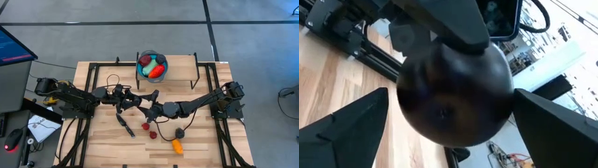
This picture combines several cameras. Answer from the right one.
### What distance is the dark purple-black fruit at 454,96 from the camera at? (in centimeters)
The depth is 9.2cm.

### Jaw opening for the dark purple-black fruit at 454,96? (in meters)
It's about 0.053m across.

